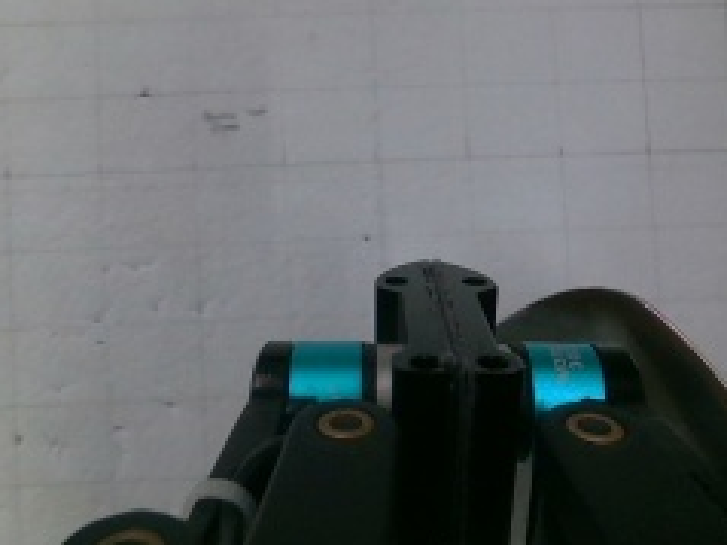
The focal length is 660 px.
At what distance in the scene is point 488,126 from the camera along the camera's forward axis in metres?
0.174

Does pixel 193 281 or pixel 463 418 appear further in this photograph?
pixel 193 281

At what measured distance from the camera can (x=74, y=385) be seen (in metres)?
0.167

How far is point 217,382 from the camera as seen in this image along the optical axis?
168 mm

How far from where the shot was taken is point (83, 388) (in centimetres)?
16.7

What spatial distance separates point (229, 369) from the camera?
0.168m

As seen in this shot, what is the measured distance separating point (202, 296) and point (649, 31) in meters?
0.138

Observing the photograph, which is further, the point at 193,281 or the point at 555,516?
the point at 193,281

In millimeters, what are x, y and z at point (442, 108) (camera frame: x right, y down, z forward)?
(21, -43, 174)

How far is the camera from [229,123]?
172 millimetres

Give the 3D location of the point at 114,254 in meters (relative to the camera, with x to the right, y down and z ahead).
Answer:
(-0.064, -0.005, 0.169)

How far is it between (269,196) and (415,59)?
5.3 cm

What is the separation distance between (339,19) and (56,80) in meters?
0.075

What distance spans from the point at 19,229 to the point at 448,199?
0.111m

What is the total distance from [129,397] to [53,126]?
0.238 feet

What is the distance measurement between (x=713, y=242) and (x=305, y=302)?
0.357 feet

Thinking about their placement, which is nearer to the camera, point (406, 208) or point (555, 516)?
point (555, 516)

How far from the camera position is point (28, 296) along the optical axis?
168mm

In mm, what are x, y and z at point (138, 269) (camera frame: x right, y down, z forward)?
(-58, -1, 169)

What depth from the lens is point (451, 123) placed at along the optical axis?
0.174 metres

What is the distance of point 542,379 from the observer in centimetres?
7.7
